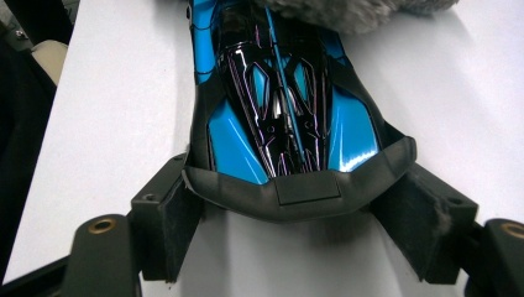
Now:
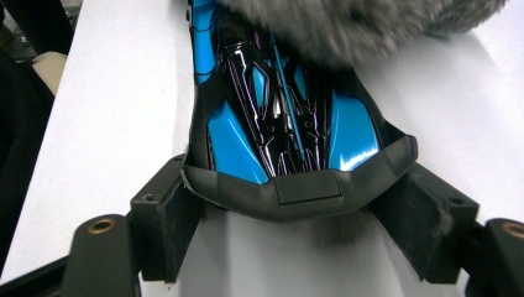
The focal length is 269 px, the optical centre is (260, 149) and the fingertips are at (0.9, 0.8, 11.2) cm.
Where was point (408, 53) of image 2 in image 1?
[394, 34]
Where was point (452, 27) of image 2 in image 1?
[435, 6]
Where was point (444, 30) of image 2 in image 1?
[427, 9]
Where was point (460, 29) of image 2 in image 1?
[442, 6]
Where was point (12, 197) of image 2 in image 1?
[14, 191]
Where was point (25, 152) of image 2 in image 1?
[27, 136]
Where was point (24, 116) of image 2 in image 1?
[25, 103]
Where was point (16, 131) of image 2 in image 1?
[17, 117]
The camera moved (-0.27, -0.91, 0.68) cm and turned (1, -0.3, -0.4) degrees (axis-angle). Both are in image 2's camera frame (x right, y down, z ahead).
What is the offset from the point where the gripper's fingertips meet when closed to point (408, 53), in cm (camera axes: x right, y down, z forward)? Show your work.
In image 1: (394, 34)
Lens distortion: small
Corrected for the turn = (394, 34) rotated by (-1, 0.3, 0.4) degrees = (396, 40)
Shift in y = 40 - 53 = -13 px
Pixels from centre = 40 - 149 = -109 px
Depth = (focal length * move down - pixels from centre * move ahead) / shift = (269 * (-0.91) - (-109) * 0.68) / (-13) = (-244.79 - (-74.12)) / (-13) = -170.67 / (-13) = 13.1 cm
Right of the camera = (x - centre x) * depth / focal length = (408 - 260) * 13.1 / 269 = 7.2 cm
Down from the camera = (y - centre y) * depth / focal length = (53 - 149) * 13.1 / 269 = -4.7 cm
Offset = (right, down, depth) - fingertips = (7.2, -4.7, 13.1) - (0.9, 0.8, 11.2) = (6.3, -5.5, 1.9) cm
Between the fingers? no
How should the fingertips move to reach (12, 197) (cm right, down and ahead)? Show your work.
In image 1: (14, 191)
Lens distortion: small
Corrected for the turn = (14, 191) rotated by (-1, 0.3, 0.4) degrees = (16, 194)
Shift in x = 16 - 12 = 4 px, too small to triangulate
Depth by eye ≈ 17.4 cm
Right of the camera ≈ -16.2 cm
Down from the camera ≈ 3.1 cm
Offset = (right, down, depth) - fingertips = (-16.2, 3.1, 17.4) - (0.9, 0.8, 11.2) = (-17.1, 2.3, 6.2) cm
Between the fingers? no
